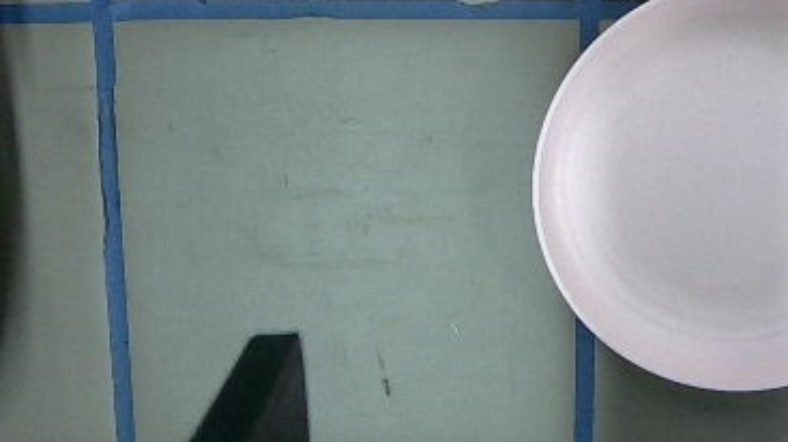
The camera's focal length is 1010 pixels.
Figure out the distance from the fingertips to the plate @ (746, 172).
About 33.9 centimeters
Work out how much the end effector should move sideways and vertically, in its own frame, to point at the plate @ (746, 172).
Right 8.4 centimeters / down 5.6 centimeters
